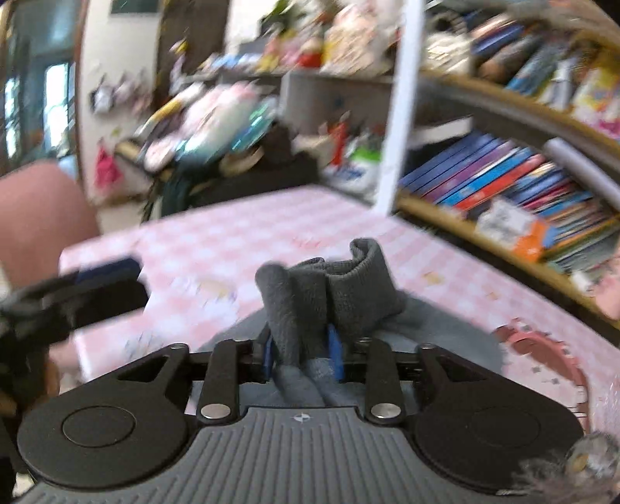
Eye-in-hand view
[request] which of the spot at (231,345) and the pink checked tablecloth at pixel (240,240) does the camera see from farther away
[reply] pink checked tablecloth at pixel (240,240)
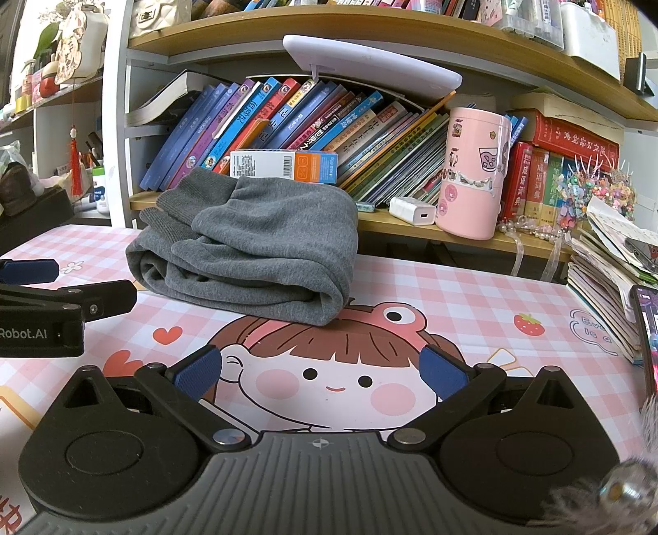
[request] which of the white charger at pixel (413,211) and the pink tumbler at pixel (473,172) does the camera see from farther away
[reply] white charger
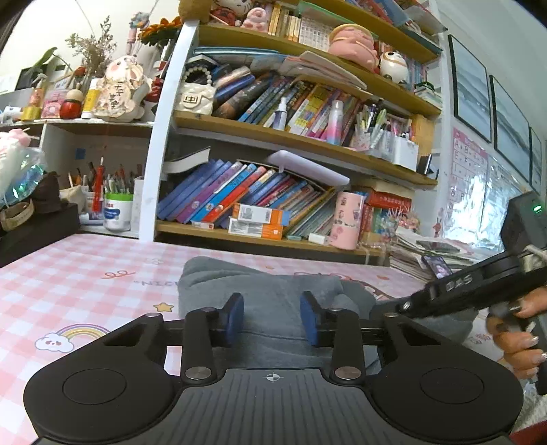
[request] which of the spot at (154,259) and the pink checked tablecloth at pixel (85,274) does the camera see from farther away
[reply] spot at (154,259)
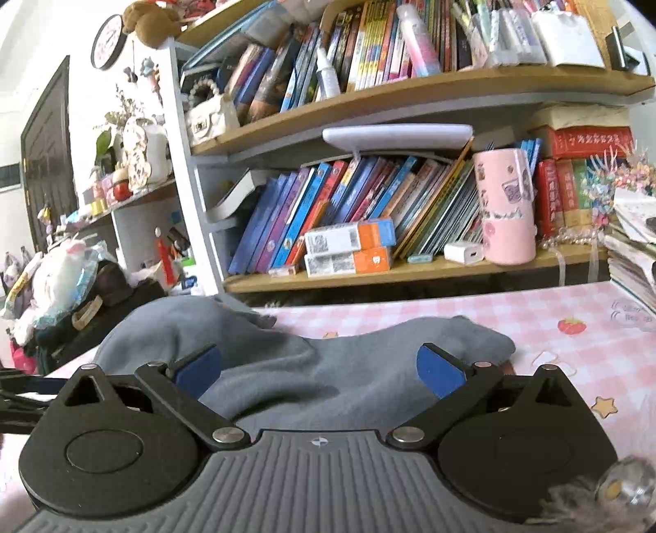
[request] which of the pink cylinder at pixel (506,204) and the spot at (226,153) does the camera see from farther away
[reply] spot at (226,153)
